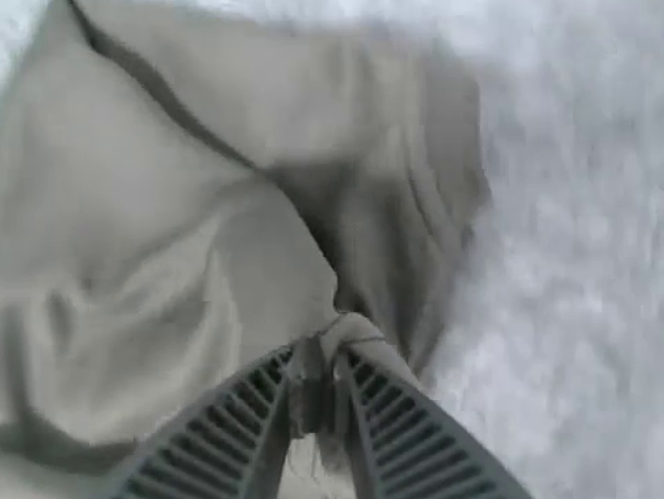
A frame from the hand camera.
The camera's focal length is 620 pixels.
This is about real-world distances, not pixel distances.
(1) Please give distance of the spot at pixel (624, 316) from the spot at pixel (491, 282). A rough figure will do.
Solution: approximately 5 centimetres
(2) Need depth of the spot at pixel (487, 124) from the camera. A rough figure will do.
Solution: approximately 21 centimetres
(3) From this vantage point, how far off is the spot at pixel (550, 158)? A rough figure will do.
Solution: approximately 21 centimetres
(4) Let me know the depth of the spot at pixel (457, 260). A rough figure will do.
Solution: approximately 21 centimetres
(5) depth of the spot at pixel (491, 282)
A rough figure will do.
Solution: approximately 22 centimetres
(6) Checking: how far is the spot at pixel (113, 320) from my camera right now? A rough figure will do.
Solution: approximately 17 centimetres
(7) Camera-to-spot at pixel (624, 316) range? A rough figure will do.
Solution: approximately 22 centimetres
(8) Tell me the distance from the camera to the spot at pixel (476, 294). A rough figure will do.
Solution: approximately 22 centimetres
